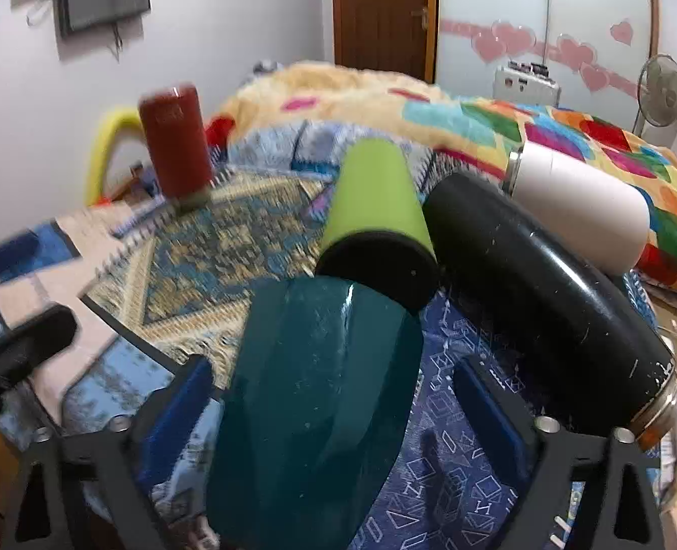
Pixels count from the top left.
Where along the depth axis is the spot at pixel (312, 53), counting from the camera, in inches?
82.4
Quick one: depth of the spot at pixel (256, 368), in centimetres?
9.2
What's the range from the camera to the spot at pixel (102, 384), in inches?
5.6
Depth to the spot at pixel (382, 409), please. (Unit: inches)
3.6
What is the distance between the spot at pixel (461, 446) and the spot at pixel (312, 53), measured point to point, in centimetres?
275.8
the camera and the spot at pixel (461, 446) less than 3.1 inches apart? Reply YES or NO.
NO
